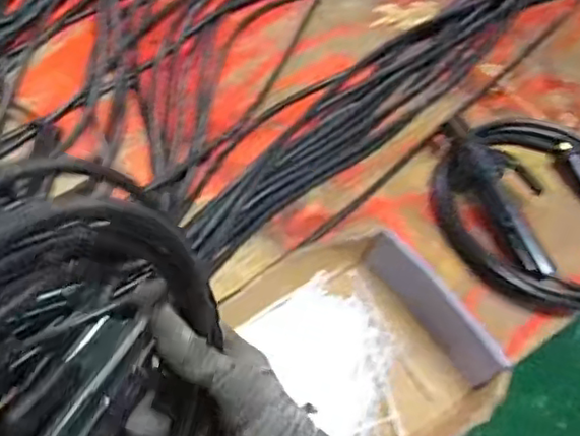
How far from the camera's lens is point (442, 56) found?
0.845 meters

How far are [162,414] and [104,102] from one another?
1.501 feet

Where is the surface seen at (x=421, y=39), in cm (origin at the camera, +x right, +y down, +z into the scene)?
(15.9, -22.1, 85.0)

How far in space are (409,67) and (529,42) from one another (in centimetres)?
18.0

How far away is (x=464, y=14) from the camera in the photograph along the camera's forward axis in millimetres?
886

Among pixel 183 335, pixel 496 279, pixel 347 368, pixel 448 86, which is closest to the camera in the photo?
pixel 183 335

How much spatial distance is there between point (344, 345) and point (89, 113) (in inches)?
14.51

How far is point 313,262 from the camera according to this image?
0.639 m

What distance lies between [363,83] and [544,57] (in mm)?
258

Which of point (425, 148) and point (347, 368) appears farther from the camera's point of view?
point (425, 148)

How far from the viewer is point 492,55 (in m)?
0.870

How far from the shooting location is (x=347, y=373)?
2.006 feet

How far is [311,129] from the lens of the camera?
735 millimetres

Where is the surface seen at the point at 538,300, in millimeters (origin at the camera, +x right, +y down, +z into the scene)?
(241, 82, 681)

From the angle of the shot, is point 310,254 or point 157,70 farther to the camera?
point 157,70

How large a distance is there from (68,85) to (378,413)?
0.497 metres

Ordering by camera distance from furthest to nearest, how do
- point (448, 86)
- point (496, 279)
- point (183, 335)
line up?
1. point (448, 86)
2. point (496, 279)
3. point (183, 335)

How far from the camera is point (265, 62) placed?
808mm

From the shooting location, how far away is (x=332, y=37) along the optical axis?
84.1 centimetres

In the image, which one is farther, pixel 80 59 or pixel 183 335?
pixel 80 59

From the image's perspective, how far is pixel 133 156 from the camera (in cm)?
69.1

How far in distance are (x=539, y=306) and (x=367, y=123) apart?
26.6 cm

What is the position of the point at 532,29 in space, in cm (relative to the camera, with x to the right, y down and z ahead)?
(30.7, -24.1, 90.3)
